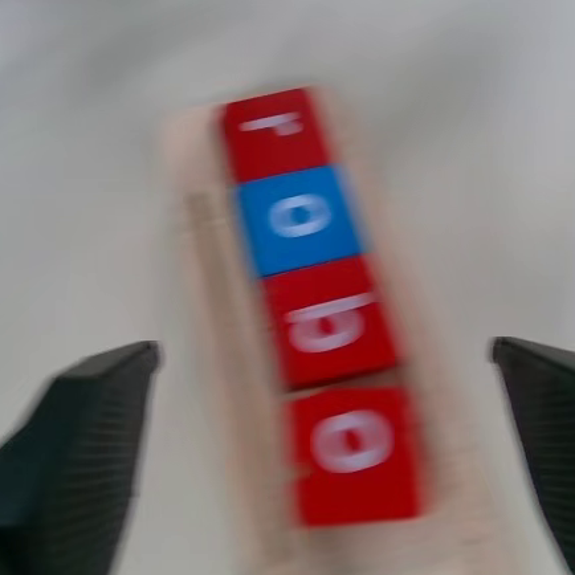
Is the breadth of the blue block smaller than 7 centimetres? (yes/no) -> yes
Where along the depth axis is the blue block, counting from the camera? -> about 14.1 centimetres
